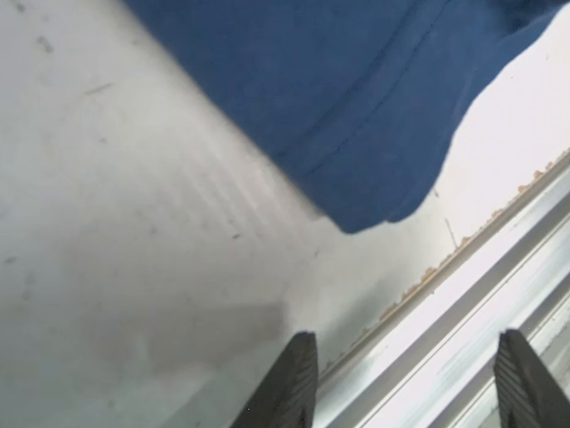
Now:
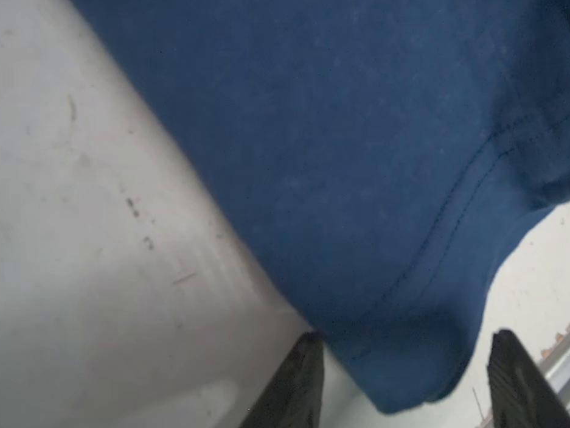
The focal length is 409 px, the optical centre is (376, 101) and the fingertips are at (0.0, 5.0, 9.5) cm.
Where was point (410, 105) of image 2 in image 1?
out of view
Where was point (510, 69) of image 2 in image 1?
out of view
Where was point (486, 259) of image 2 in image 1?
[457, 82]
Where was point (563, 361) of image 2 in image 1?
[541, 198]
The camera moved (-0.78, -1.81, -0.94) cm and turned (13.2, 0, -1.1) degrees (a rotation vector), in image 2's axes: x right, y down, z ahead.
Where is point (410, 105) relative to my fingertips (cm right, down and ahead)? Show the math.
In image 1: out of view, so can't triangulate
Depth ≈ 9.5 cm
Right of the camera = (x - centre x) × depth / focal length = (410 - 376) × 9.5 / 409 = 0.8 cm
Down from the camera = (y - centre y) × depth / focal length = (105 - 101) × 9.5 / 409 = 0.1 cm
From the fingertips = (right, down, depth) - fingertips = (0.8, 0.1, 9.5) - (0.0, 5.0, 9.5) = (0.8, -4.9, 0.0) cm
Between the fingers? no
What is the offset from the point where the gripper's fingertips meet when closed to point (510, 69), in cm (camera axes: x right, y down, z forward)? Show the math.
In image 1: out of view, so can't triangulate
Depth ≈ 10.3 cm
Right of the camera = (x - centre x) × depth / focal length = (510 - 376) × 10.3 / 409 = 3.4 cm
Down from the camera = (y - centre y) × depth / focal length = (69 - 101) × 10.3 / 409 = -0.8 cm
From the fingertips = (right, down, depth) - fingertips = (3.4, -0.8, 10.3) - (0.0, 5.0, 9.5) = (3.4, -5.8, 0.8) cm
Between the fingers? no
